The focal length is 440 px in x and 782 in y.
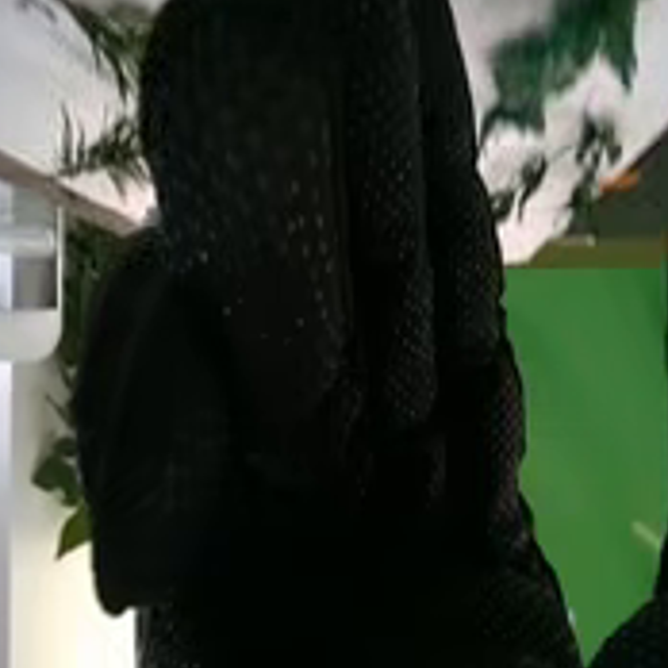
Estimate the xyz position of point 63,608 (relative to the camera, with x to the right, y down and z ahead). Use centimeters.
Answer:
(-154.6, 88.5, 256.2)

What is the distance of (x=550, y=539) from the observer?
115.2 centimetres

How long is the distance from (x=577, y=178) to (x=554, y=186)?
13 mm

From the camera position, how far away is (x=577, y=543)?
3.749 feet

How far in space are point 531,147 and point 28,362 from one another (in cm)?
280.3

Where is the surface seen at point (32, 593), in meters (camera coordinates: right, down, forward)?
(-1.605, 0.779, 2.396)

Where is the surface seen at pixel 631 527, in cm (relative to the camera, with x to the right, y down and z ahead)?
(80.7, 29.6, 112.6)

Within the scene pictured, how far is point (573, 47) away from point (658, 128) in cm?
7.8

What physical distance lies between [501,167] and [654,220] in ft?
0.539

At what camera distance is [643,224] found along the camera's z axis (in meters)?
0.298

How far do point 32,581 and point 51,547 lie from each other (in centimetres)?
13.3

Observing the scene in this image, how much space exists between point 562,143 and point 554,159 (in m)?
0.016

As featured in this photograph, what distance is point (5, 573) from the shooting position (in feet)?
7.558

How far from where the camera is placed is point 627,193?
0.245 metres

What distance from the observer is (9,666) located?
2.291 metres

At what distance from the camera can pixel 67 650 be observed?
2588 millimetres

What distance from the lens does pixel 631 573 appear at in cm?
112.8

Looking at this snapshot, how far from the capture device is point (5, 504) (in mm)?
2313
